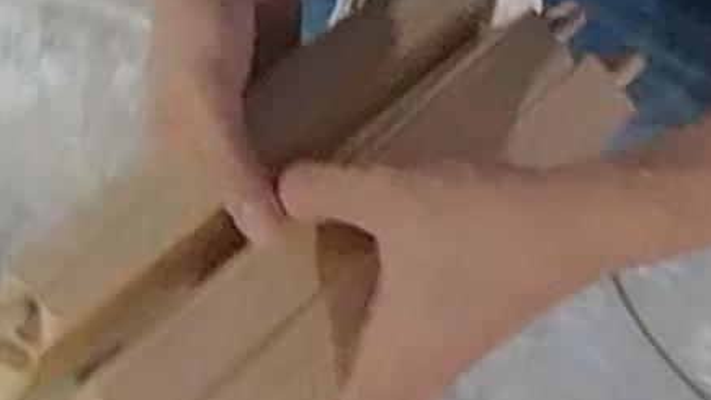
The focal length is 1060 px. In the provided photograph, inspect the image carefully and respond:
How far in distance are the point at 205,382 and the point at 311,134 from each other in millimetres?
123

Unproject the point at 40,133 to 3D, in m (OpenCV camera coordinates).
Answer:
(-0.422, -0.090, 1.407)

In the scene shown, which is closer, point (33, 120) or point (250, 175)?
point (250, 175)

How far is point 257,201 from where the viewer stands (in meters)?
0.380

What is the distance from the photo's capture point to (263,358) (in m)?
0.372

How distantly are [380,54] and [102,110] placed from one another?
1031mm

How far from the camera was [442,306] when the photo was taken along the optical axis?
1.190 ft

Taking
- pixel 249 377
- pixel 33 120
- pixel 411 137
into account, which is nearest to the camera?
pixel 249 377

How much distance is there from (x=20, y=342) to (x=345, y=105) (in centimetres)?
16.3

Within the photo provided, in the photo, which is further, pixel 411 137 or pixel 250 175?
pixel 411 137

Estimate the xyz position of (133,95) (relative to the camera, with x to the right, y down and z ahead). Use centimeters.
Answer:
(-29.8, -14.0, 141.4)

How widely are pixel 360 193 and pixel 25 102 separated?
1149 mm

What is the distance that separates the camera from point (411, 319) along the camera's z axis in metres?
0.367

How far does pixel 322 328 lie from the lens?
38.0cm

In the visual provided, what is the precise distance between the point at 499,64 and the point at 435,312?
126 millimetres

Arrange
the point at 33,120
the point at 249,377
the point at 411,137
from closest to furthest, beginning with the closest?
the point at 249,377 → the point at 411,137 → the point at 33,120

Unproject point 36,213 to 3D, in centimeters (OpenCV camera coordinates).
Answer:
(-42.1, 1.7, 138.2)

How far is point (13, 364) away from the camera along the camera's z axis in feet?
1.206

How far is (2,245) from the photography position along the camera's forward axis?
1361mm

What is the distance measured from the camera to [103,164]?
1392 mm

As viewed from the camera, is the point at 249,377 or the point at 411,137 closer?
the point at 249,377

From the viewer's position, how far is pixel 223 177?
0.385 m

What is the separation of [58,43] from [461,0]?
3.609 feet
